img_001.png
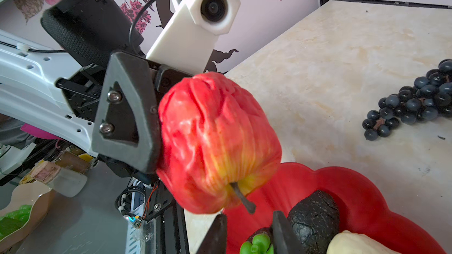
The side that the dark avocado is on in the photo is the right.
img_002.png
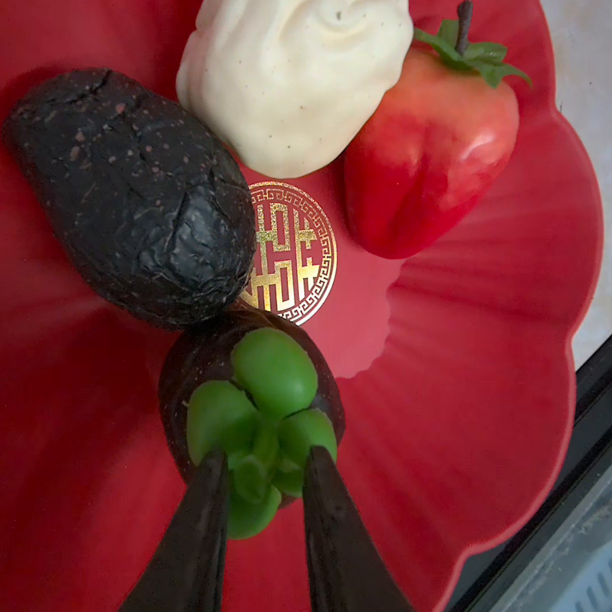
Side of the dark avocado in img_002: left.
